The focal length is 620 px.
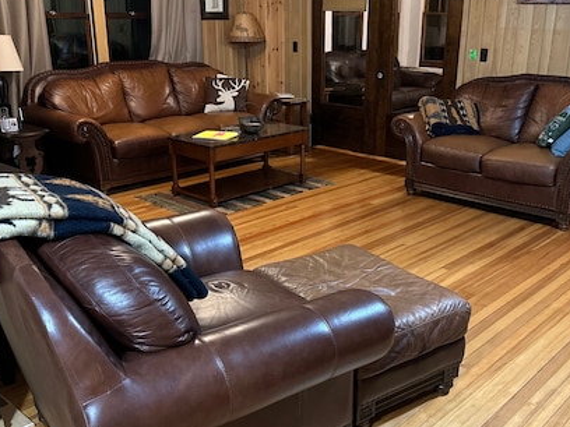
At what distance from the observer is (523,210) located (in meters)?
4.62

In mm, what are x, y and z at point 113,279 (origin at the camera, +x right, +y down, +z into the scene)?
(-414, 162, 1513)

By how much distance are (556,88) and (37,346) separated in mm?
4683

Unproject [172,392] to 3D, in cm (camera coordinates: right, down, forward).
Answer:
(-27, 44, 150)

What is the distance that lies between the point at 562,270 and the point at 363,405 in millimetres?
2161

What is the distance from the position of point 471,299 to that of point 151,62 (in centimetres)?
416

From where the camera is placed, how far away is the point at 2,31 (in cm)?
522

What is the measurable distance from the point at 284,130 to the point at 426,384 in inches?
129

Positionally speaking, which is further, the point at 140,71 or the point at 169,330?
the point at 140,71

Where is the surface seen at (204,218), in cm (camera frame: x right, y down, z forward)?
(-33, 2, 257)

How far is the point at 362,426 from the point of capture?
2.23 metres

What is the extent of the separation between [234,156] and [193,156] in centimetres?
32

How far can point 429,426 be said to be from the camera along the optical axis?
230cm

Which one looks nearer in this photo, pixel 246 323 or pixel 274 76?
pixel 246 323

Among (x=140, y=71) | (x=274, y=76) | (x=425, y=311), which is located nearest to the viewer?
(x=425, y=311)

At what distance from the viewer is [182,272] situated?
5.90 feet

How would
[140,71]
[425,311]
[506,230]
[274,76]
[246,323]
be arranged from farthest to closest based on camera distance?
[274,76] → [140,71] → [506,230] → [425,311] → [246,323]

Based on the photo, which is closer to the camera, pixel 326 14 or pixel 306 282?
pixel 306 282

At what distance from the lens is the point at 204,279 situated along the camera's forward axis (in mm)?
2422

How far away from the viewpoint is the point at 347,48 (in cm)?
672

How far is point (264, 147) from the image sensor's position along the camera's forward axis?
5088 millimetres

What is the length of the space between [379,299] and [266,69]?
5.61 metres

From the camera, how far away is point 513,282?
3.56 meters
